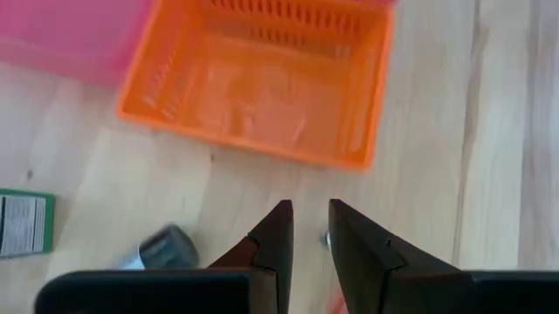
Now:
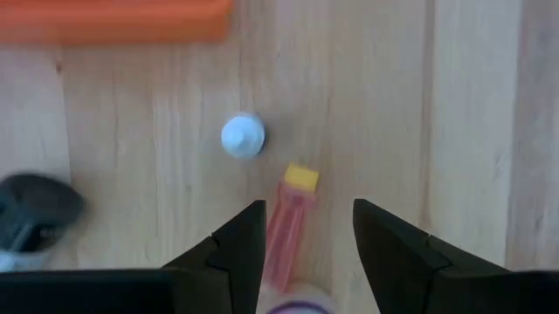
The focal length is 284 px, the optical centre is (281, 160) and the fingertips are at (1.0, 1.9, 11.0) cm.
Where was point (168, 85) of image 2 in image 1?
[283, 188]
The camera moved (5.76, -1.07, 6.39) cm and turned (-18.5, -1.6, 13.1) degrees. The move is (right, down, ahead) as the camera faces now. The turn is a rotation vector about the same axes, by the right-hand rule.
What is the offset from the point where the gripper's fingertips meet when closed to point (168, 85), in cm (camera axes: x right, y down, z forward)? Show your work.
Match in image 1: (283, 188)
Lens distortion: small
Without the rotation = (283, 188) rotated by (18.5, 1.6, -13.1) degrees = (287, 94)
Disparity in x = 287 − 168 = 119 px
Pixels from centre = 287 − 281 = 6 px
Depth = (focal length × move right − pixels from centre × move ahead) ÷ disparity = (284 × 5.76 − 6 × 6.39) ÷ 119 = (1635.84 − 38.34) ÷ 119 = 1597.5 ÷ 119 = 13.4 cm
Right of the camera = (x − centre x) × depth ÷ focal length = (168 − 281) × 13.4 ÷ 284 = -5.3 cm
Down from the camera = (y − centre y) × depth ÷ focal length = (85 − 160) × 13.4 ÷ 284 = -3.5 cm
From the fingertips = (right, down, depth) − fingertips = (-5.3, -3.5, 13.4) − (1.0, 1.9, 11.0) = (-6.3, -5.4, 2.4) cm
Would closing now pinch that exact spot? no
